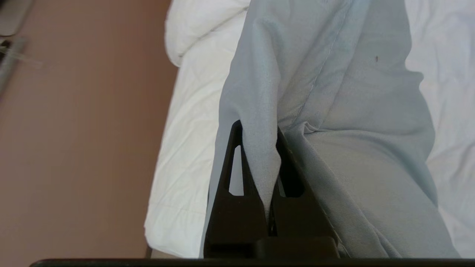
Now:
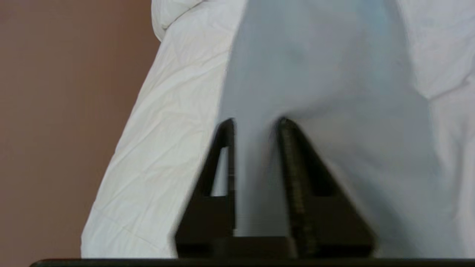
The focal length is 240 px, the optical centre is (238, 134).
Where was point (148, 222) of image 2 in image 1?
[200, 200]
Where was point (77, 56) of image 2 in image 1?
[103, 87]
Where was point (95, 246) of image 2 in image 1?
[160, 228]
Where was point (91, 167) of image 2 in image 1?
[126, 180]
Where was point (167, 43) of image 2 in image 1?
[185, 67]
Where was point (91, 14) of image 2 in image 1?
[109, 49]
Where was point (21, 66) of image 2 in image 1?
[62, 102]
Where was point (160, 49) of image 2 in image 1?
[179, 72]
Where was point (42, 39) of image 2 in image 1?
[75, 77]
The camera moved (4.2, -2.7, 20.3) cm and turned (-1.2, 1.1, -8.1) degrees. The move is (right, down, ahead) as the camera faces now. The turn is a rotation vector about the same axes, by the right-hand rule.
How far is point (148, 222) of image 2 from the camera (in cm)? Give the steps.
Match in image 1: (200, 200)
Lens distortion: small
With the camera's turn undone = (200, 200) rotated by (1.2, -1.1, 8.1) degrees = (187, 189)
Parallax in x = 187 - 148 = 39 px
Pixels from centre = 187 - 238 = -51 px
Depth = (focal length · move right - pixels from centre · move ahead) / parallax = (240 · 4.2 - (-51) · 20.3) / 39 = (1008 - (-1035.3)) / 39 = 2043.3 / 39 = 52.4 cm
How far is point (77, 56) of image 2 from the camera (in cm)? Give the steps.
Match in image 1: (103, 87)
Lens distortion: small
With the camera's turn undone = (103, 87) rotated by (1.2, -1.1, 8.1) degrees = (105, 62)
Parallax in x = 105 - 77 = 28 px
Pixels from centre = 105 - 238 = -133 px
Depth = (focal length · move right - pixels from centre · move ahead) / parallax = (240 · 4.2 - (-133) · 20.3) / 28 = (1008 - (-2699.9)) / 28 = 3707.9 / 28 = 132.4 cm
